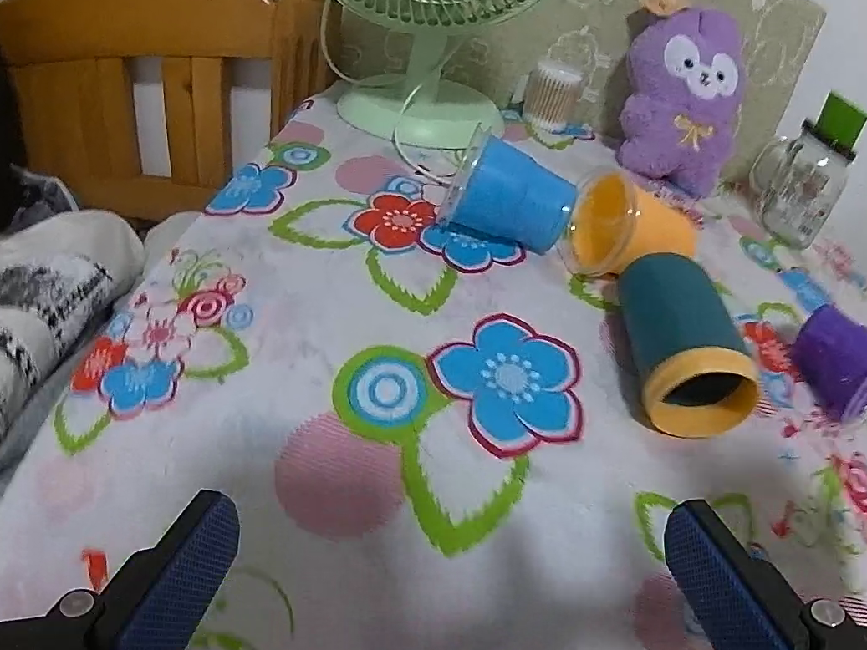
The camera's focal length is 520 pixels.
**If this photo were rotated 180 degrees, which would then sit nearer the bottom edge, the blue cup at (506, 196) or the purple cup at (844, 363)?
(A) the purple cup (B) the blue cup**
B

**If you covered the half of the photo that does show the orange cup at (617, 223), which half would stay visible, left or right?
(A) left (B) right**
A

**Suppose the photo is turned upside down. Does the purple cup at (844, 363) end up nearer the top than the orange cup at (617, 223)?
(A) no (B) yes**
B

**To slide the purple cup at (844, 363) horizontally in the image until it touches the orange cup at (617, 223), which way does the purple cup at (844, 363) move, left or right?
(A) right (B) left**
B

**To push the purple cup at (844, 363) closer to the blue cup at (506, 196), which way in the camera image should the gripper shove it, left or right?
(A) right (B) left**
B

